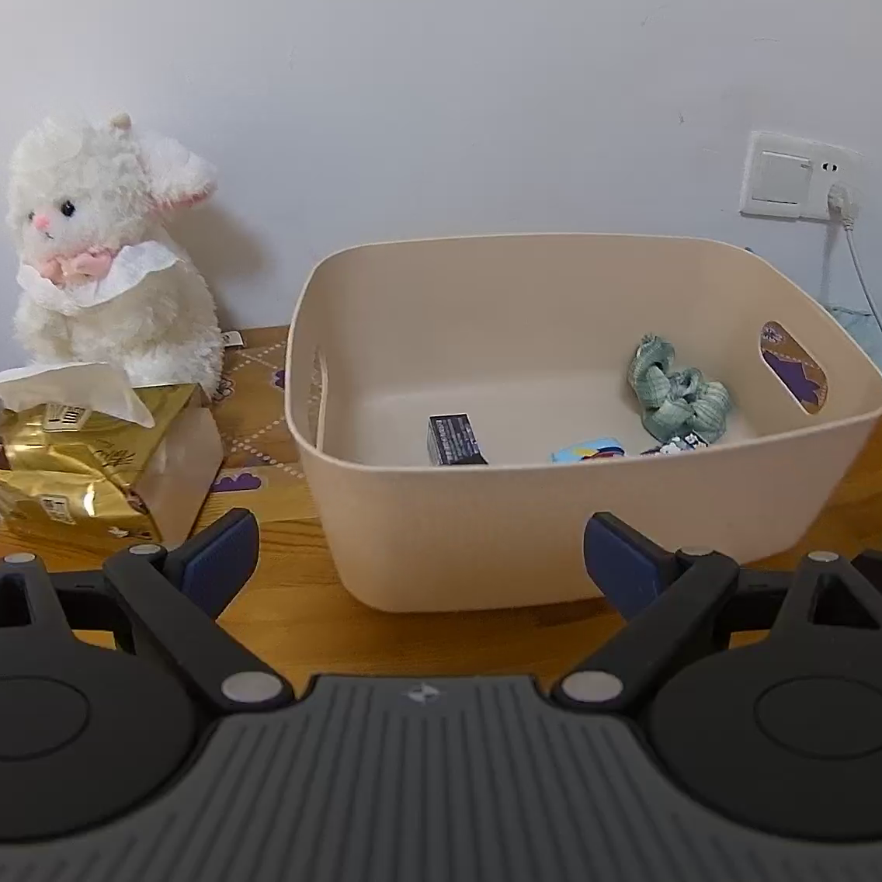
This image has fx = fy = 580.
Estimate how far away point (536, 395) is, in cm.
41.0
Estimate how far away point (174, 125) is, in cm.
39.3
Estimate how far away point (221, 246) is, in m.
0.461
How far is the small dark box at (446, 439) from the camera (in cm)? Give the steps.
Physical size: about 2.9 cm
Endpoints: (427, 440), (476, 439)
Apparent size = sqrt((476 - 427)^2 + (440 - 439)^2) = 49 px
Depth = focal length * physical size / apparent size = 580 * 2.9 / 49 = 34.3 cm
